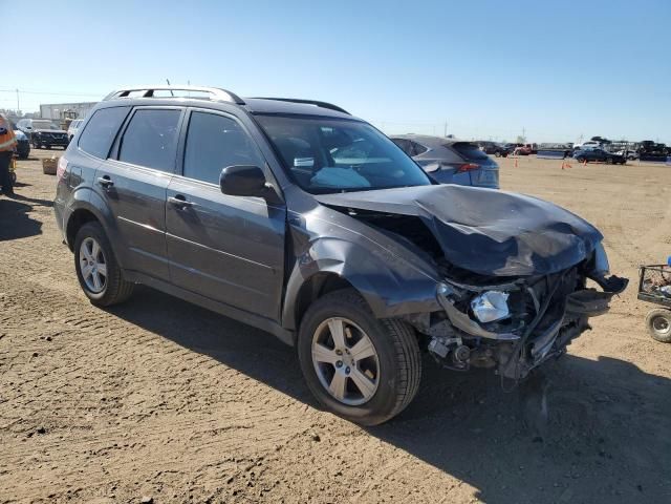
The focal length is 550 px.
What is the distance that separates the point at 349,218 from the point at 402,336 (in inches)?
31.2

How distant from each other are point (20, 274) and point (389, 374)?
16.9 ft

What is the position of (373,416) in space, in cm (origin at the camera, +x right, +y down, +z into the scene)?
(23, 98, 333)

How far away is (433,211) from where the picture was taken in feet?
10.9

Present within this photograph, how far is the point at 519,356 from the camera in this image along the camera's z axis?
3.10 meters

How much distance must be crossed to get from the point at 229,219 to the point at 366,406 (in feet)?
5.22

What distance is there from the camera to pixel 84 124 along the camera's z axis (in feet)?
18.7

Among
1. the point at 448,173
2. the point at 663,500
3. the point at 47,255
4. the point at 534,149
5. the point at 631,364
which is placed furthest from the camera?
the point at 534,149

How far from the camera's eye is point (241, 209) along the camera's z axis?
386 cm

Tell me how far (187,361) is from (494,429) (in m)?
2.31

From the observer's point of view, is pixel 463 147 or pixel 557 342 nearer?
pixel 557 342

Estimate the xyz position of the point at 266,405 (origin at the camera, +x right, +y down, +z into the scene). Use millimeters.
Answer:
(-456, 1019, 3680)

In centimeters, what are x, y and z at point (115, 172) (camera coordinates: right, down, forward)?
(-195, -70, 493)

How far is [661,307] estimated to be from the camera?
532 centimetres

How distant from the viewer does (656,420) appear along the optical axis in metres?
3.62

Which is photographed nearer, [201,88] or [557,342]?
[557,342]

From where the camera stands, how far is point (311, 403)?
147 inches

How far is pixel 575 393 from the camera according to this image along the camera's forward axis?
392 centimetres

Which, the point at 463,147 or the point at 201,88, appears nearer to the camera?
the point at 201,88

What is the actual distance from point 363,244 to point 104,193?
113 inches

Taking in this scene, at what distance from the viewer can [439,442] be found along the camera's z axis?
3324 millimetres

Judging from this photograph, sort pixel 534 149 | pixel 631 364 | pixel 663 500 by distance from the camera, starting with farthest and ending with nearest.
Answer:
1. pixel 534 149
2. pixel 631 364
3. pixel 663 500

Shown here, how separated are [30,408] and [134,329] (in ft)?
4.62
